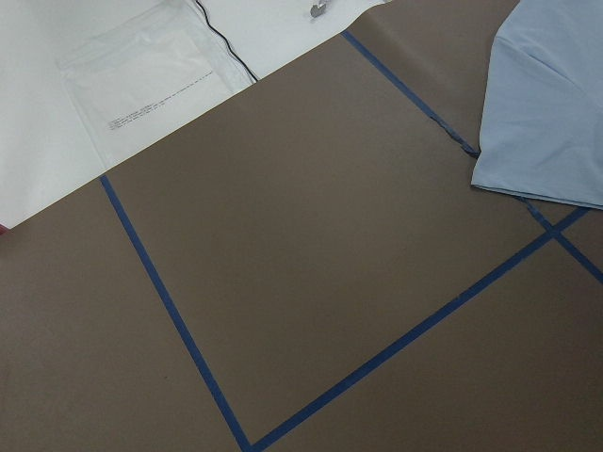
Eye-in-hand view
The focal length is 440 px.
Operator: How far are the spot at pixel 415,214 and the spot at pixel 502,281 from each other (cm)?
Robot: 11.9 cm.
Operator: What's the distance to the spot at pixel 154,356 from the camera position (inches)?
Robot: 19.1 in.
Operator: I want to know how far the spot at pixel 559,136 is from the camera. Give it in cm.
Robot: 53.3 cm.
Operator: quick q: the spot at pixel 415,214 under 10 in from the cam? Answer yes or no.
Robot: No.
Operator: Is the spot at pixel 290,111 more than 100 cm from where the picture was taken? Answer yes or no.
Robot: No.
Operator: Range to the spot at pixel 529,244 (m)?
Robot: 0.486 m.
